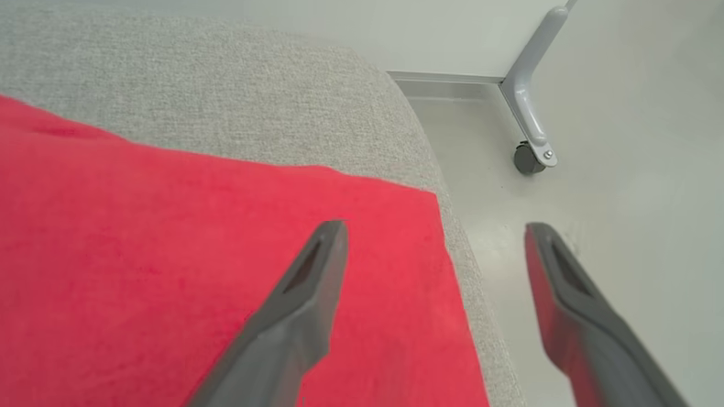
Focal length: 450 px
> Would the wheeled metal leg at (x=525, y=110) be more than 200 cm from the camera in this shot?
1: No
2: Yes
1
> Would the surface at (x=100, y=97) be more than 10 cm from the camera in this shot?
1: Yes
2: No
1
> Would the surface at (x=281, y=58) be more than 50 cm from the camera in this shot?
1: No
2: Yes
1
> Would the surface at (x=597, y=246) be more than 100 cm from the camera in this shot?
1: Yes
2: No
2
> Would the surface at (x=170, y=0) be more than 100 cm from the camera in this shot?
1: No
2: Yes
1
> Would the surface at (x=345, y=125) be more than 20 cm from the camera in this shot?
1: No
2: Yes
2
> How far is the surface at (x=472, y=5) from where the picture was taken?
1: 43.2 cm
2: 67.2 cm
2
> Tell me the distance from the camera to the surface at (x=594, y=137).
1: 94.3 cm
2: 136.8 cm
1
